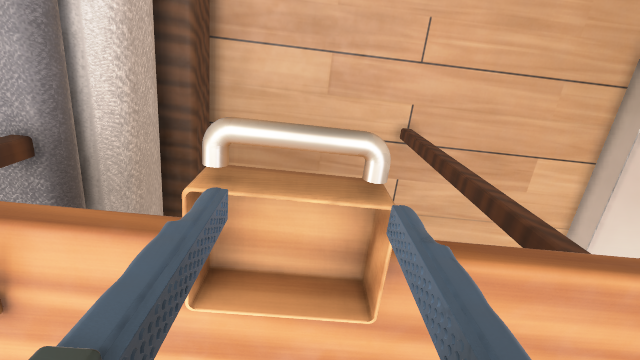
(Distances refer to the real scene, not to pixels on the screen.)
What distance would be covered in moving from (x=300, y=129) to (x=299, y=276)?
129 mm

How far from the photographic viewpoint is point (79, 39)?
0.555 meters

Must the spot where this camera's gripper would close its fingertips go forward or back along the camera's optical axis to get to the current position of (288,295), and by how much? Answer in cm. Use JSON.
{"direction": "forward", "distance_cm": 7.6}

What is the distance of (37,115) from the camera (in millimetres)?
519

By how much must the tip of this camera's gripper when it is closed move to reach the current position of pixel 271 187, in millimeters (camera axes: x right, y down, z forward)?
(-25, -11, 38)

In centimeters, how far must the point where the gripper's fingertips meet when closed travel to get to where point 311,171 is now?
89.8

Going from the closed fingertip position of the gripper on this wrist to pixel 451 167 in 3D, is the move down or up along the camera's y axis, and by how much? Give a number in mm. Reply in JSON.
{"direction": "up", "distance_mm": 41}

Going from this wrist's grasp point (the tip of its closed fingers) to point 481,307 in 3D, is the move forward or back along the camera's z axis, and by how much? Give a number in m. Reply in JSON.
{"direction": "back", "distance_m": 0.069}

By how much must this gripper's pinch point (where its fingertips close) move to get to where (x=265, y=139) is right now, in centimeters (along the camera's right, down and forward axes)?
(-2.7, -4.0, 2.5)

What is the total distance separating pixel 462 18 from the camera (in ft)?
3.026

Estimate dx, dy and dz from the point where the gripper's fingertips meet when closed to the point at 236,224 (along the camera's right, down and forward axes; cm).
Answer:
(-5.8, 1.8, 8.5)

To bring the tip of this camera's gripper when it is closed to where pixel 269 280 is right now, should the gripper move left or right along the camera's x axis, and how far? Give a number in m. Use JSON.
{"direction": "left", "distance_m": 0.034}

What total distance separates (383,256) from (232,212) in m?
0.115

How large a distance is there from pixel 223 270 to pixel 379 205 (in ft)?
0.461

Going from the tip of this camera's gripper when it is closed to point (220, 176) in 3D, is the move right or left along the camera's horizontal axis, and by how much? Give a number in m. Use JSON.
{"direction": "left", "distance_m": 0.059}

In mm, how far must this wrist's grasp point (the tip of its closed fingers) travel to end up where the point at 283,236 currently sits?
97

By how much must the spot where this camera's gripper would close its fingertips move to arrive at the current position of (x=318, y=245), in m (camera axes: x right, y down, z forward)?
(0.004, 0.035, 0.093)

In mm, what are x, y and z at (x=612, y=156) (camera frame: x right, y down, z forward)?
(903, -73, 1024)

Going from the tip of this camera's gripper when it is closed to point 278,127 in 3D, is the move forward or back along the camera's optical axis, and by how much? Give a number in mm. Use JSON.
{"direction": "forward", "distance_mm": 26}

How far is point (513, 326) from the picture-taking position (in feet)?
0.974
